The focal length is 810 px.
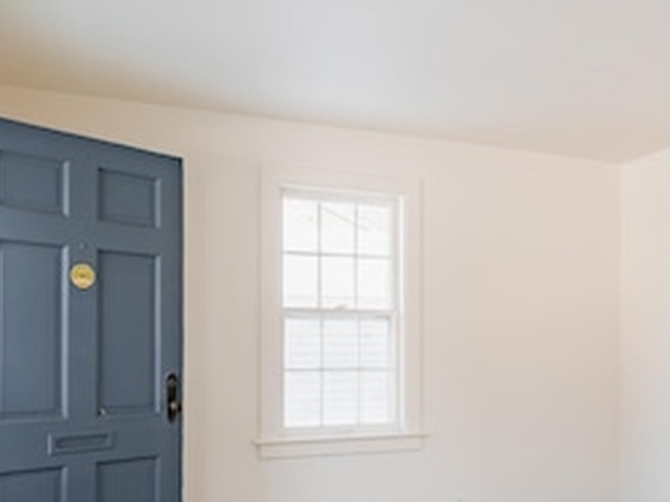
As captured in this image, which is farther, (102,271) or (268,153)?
(268,153)

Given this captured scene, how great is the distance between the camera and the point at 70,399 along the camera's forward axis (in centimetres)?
361

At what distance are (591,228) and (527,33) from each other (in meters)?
2.26

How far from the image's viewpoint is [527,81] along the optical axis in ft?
12.4

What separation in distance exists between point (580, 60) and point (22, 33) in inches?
89.5

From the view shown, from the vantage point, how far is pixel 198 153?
4.56 meters

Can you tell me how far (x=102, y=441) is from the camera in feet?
12.1

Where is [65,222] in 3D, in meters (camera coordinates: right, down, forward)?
(-1.09, -0.09, 3.67)

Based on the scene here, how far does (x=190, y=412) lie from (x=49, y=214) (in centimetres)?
128

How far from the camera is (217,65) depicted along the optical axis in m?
3.86

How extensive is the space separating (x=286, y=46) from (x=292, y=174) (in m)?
1.17

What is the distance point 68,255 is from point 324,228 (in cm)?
152

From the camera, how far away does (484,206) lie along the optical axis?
4.98 metres

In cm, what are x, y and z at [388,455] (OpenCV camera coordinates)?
(32, 120, 463)

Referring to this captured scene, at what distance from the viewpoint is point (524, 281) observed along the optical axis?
16.4 feet

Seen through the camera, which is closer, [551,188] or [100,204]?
[100,204]

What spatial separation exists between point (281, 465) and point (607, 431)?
7.09ft

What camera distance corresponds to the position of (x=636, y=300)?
500cm

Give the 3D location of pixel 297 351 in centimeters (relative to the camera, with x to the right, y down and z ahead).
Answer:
(-19, 57, 462)

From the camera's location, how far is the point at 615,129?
14.7 ft

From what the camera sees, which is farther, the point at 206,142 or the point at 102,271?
the point at 206,142
